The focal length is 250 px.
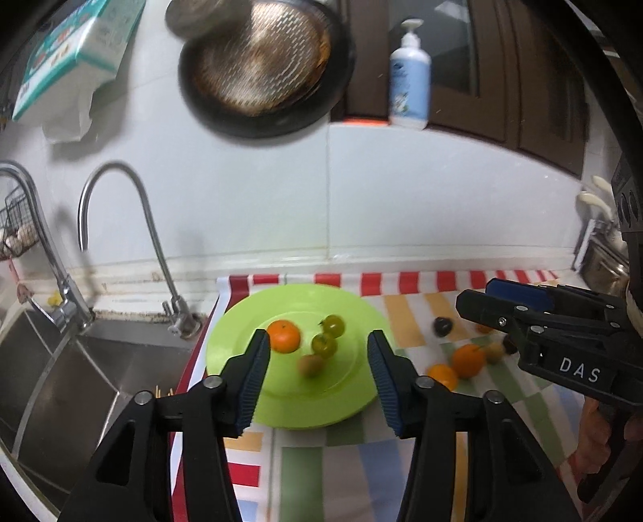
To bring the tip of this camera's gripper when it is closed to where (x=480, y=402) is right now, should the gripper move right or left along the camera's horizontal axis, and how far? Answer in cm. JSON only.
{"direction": "right", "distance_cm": 5.2}

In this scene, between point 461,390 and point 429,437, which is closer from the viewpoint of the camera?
point 429,437

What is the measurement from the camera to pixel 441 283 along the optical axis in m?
0.385

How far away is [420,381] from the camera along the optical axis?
7.0 centimetres

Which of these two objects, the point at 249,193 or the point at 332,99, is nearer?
the point at 332,99

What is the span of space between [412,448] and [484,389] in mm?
115

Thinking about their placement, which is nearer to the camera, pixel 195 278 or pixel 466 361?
pixel 466 361

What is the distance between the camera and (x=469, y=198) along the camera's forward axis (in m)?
0.341

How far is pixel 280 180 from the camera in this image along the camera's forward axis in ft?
1.042

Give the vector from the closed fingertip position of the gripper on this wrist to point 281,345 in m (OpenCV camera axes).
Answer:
(-0.041, 0.046, 0.133)

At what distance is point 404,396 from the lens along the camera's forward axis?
6.7 cm

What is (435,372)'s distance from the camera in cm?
22.2

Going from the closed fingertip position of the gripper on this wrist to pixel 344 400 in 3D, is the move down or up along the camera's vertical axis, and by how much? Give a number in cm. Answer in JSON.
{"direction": "down", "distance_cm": 8.8}

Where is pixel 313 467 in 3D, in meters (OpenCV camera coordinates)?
(-0.005, 0.171, 0.167)

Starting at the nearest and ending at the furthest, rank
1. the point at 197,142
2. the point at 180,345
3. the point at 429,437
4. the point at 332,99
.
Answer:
the point at 429,437 < the point at 332,99 < the point at 197,142 < the point at 180,345

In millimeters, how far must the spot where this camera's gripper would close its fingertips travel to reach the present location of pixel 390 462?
153

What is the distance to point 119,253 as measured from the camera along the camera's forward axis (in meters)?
0.354

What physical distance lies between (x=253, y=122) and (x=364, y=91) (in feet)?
0.633

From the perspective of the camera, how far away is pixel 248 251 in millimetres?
374

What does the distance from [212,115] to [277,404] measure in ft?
1.088

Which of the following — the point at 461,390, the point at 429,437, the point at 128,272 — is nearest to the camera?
the point at 429,437

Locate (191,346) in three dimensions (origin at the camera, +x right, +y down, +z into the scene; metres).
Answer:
(-0.182, 0.105, 0.308)

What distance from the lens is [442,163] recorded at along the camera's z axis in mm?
311

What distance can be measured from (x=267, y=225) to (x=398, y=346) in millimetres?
247

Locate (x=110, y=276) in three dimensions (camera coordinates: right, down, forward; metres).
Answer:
(-0.417, 0.006, 0.365)

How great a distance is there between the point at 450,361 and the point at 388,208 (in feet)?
0.756

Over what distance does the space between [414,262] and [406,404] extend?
1.151 ft
